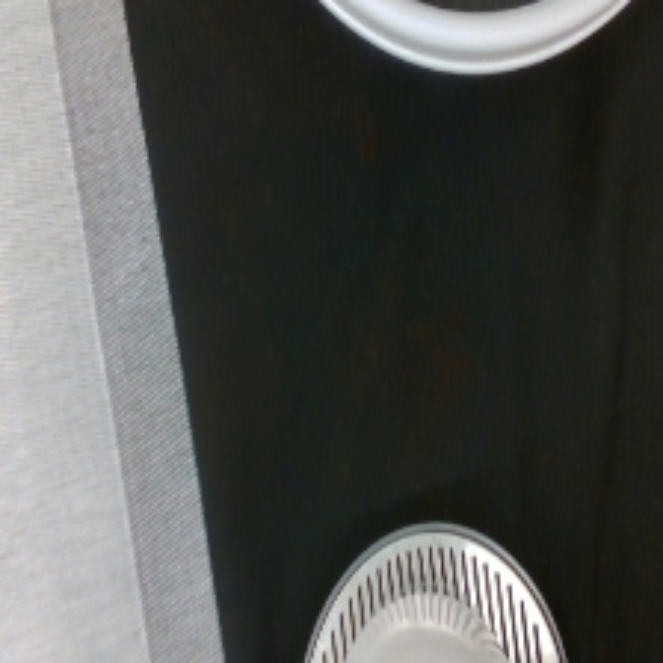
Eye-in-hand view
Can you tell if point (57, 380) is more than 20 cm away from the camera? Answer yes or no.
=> Yes.
